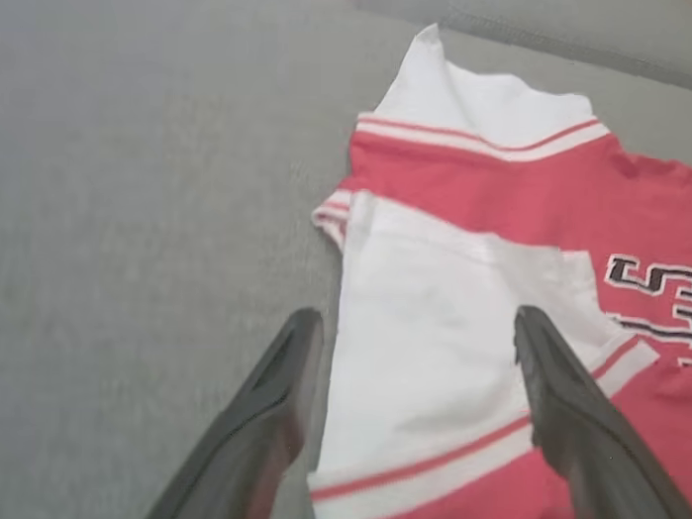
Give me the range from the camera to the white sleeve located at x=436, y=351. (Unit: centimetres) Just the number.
18.4

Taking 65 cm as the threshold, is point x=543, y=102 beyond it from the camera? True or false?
False.

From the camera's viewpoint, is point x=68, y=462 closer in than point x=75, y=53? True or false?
True.

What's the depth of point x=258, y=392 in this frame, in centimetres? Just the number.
8.3

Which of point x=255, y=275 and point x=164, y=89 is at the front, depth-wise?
point x=255, y=275

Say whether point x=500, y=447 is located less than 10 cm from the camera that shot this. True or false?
False.

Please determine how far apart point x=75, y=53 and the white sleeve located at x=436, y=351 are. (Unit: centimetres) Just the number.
25.8

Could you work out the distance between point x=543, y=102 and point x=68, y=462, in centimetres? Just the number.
31.4

